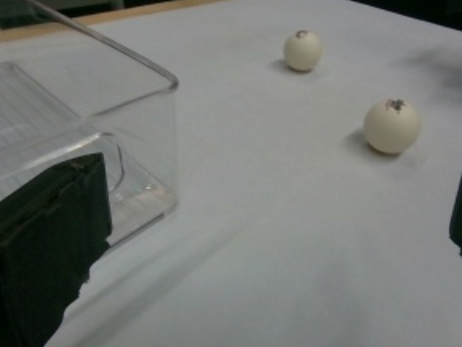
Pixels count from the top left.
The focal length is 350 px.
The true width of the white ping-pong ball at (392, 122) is 38 mm.
